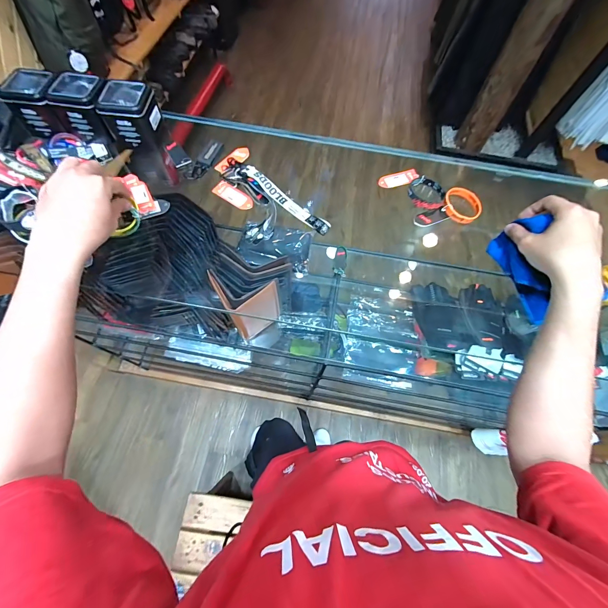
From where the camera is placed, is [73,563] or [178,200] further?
[178,200]

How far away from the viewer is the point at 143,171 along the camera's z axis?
563mm

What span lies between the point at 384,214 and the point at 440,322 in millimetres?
1254

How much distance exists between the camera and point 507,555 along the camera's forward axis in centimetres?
22.1

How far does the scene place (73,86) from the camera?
0.49 metres

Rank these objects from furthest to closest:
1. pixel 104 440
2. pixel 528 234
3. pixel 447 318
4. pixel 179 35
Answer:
pixel 179 35 → pixel 104 440 → pixel 447 318 → pixel 528 234

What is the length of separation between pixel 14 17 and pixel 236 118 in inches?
47.89

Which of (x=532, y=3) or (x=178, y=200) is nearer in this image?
(x=178, y=200)

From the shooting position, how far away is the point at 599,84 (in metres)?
1.61

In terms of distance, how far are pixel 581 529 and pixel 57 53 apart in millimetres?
2003

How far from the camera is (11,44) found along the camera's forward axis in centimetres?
117.4

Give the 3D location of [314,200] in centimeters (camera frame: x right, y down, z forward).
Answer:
(7.5, -74.9, 205.5)

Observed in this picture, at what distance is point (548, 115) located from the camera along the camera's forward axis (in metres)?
1.93

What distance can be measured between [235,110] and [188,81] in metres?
0.35

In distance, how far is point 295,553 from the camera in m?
0.22

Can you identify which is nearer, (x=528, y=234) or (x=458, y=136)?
(x=528, y=234)

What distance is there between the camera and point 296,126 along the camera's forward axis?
7.553 ft

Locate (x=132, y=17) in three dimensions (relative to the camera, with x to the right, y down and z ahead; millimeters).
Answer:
(-991, -1654, 1645)

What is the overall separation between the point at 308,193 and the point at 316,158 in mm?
247

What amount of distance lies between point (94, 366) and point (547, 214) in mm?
1812

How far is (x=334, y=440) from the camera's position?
4.676 ft

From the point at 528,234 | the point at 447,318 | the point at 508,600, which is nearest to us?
the point at 508,600

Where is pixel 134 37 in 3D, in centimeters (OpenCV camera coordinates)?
(-99.2, -156.0, 167.1)
